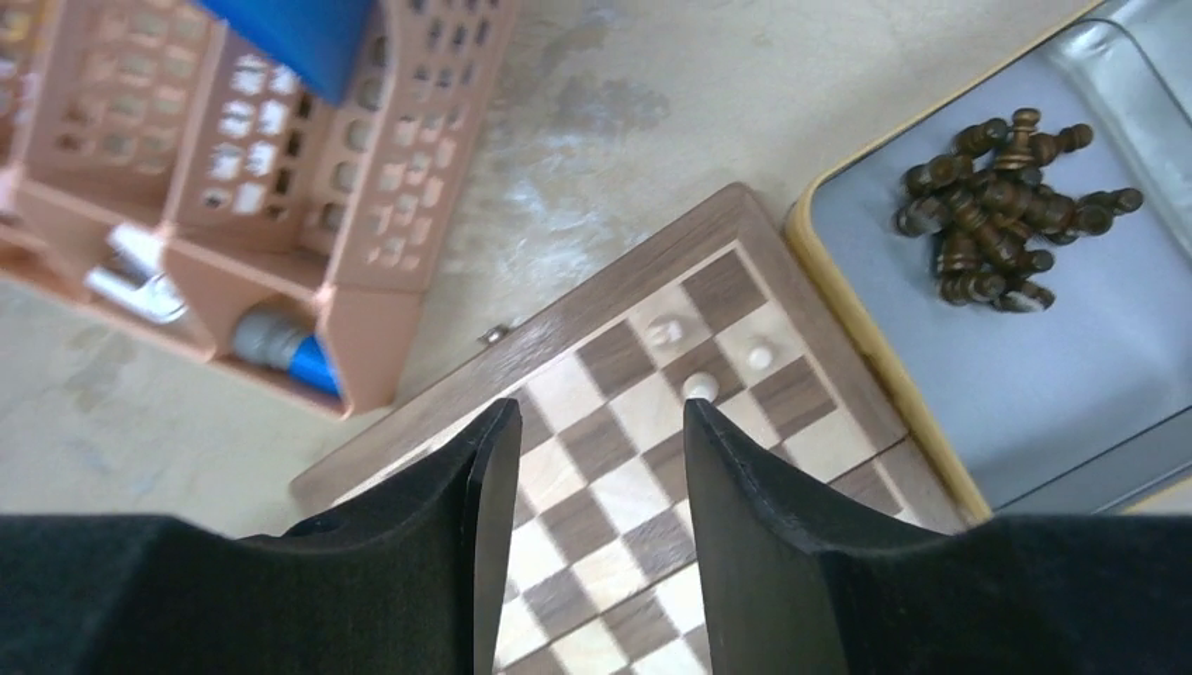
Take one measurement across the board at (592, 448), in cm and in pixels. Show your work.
Real size: about 16.8 cm
Edges: (516, 332), (703, 618)
Size in pixels = sqrt((703 - 516)^2 + (618 - 332)^2) = 342 px
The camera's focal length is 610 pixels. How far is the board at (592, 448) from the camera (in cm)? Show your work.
Distance = focal length * real size / size in pixels = 610 * 16.8 / 342 = 30.0 cm
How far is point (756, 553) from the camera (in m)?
0.08
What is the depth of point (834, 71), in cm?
30.3
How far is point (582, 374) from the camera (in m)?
0.30
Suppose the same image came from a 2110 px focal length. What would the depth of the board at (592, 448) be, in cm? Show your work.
Distance = focal length * real size / size in pixels = 2110 * 16.8 / 342 = 103.6 cm
